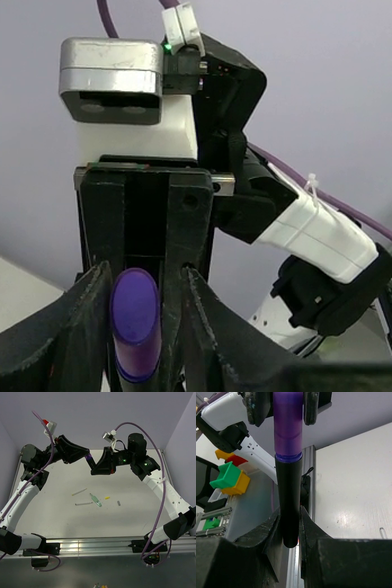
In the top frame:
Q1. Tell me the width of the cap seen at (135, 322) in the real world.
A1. 0.014 m.

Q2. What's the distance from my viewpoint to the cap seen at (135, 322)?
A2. 0.133 m.

